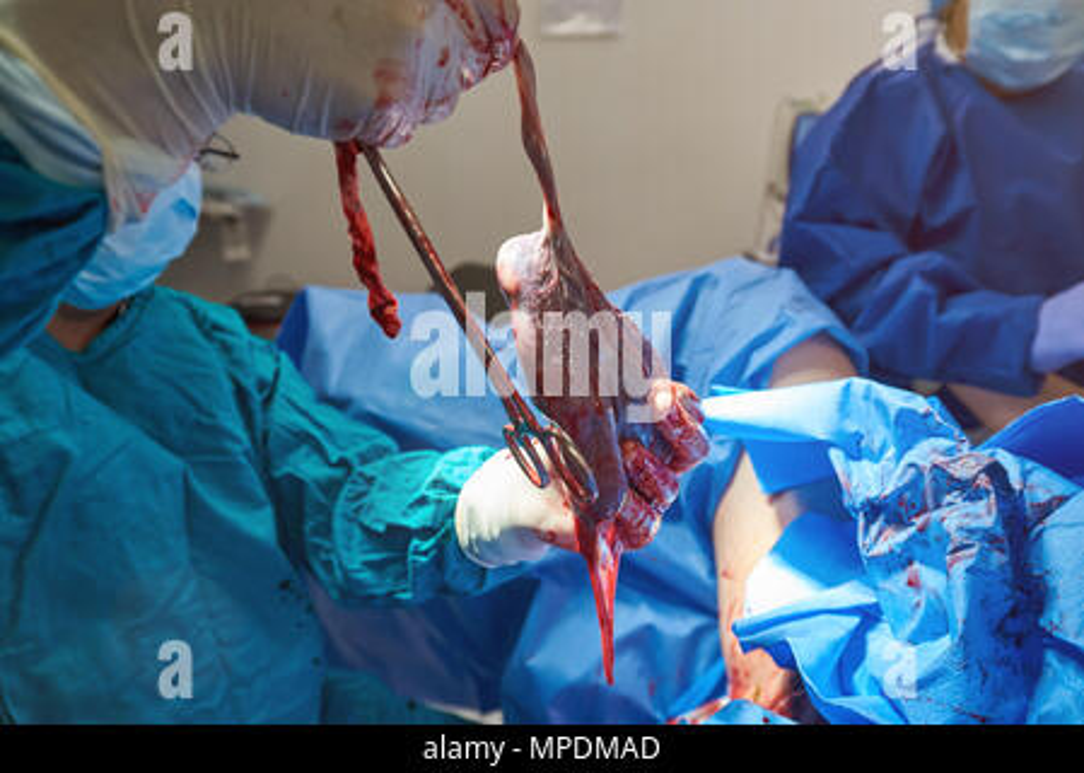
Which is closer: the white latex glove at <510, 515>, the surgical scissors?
The surgical scissors
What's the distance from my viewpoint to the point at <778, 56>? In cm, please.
~66.8 centimetres
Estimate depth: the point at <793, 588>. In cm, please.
~61.9 centimetres
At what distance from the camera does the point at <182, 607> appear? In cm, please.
~62.7 centimetres
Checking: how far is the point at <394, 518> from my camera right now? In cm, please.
~64.5 centimetres
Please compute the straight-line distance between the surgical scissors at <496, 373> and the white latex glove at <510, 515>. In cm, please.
~14.5 centimetres
